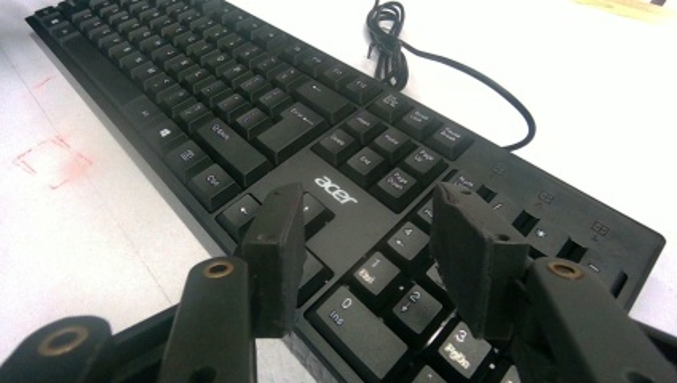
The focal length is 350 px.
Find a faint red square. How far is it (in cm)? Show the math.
Pixel: (50, 161)
Edge pixels: (40, 178), (67, 143)
Size in the image = sqrt((67 - 40)**2 + (178 - 143)**2) = 44 px
Physical size ~ 2.6 cm
Distance from the camera = focal length * physical size / size in the image = 350 * 2.6 / 44 = 20.7 cm
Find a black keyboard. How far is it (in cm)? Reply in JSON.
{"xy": [248, 115], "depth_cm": 18.6}
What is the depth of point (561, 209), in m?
0.145
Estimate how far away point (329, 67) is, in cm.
21.3
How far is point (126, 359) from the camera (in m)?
0.058
